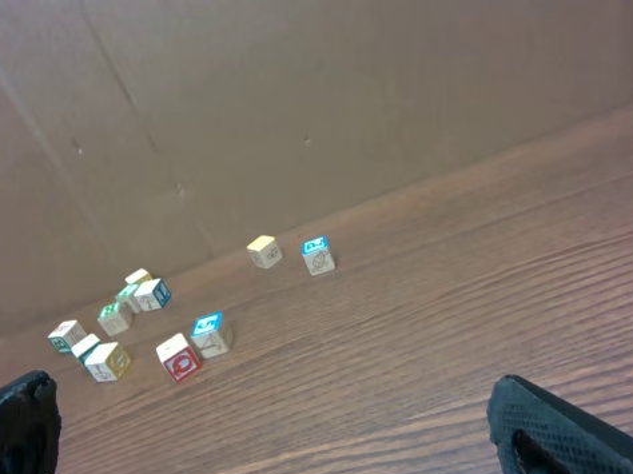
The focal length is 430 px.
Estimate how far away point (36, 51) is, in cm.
53.1
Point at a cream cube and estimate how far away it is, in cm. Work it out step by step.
Position in the image: (67, 334)
Endpoints: (55, 347), (78, 325)
Apparent size = sqrt((78 - 55)^2 + (347 - 325)^2) = 32 px
True size: about 4.1 cm
Depth = focal length * true size / apparent size = 430 * 4.1 / 32 = 55.1 cm
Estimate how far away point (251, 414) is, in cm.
34.8
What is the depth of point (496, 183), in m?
0.508
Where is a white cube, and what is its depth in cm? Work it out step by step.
Position in the image: (319, 261)
Endpoints: (312, 239), (323, 272)
Apparent size = sqrt((323 - 312)^2 + (272 - 239)^2) = 35 px
True size: about 3.9 cm
Depth = focal length * true size / apparent size = 430 * 3.9 / 35 = 47.9 cm
